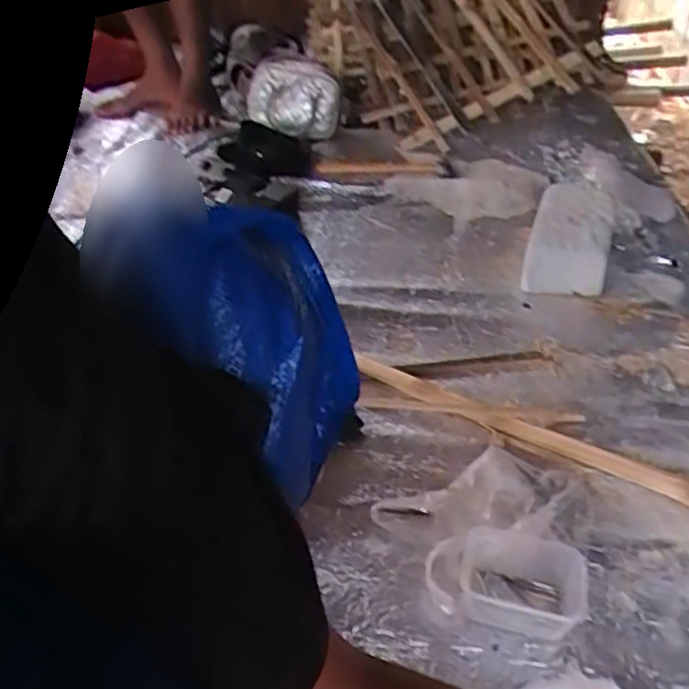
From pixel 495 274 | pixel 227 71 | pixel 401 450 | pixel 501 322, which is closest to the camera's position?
pixel 401 450

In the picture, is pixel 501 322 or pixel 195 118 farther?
pixel 195 118

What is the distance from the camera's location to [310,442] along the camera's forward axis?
355 millimetres

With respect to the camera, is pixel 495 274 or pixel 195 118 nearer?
pixel 495 274

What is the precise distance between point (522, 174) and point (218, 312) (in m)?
1.043

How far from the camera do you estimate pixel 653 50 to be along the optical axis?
86.35 inches

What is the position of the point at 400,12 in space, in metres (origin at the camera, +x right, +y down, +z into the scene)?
(0.127, -0.749, 1.503)

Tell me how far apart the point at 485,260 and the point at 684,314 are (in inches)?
11.74

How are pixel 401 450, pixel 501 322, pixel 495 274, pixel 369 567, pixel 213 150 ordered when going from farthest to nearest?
pixel 213 150 > pixel 495 274 > pixel 501 322 > pixel 401 450 > pixel 369 567

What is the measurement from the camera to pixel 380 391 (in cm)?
82.1

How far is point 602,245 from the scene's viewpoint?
2.946 ft

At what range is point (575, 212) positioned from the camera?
97.2 centimetres

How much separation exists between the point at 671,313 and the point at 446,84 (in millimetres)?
728

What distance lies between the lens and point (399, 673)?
299 mm

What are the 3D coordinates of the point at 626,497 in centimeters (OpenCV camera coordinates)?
(29.4, 16.0, 69.6)

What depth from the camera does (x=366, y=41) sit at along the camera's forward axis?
1469 mm

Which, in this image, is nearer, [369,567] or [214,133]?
[369,567]

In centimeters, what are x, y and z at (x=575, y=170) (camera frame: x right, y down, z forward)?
(42.1, -31.6, 121.4)

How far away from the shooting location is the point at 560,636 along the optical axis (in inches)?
22.37

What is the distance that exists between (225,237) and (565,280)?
0.758m

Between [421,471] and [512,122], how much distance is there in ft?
2.934

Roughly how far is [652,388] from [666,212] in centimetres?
45.4

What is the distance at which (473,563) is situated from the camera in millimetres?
632
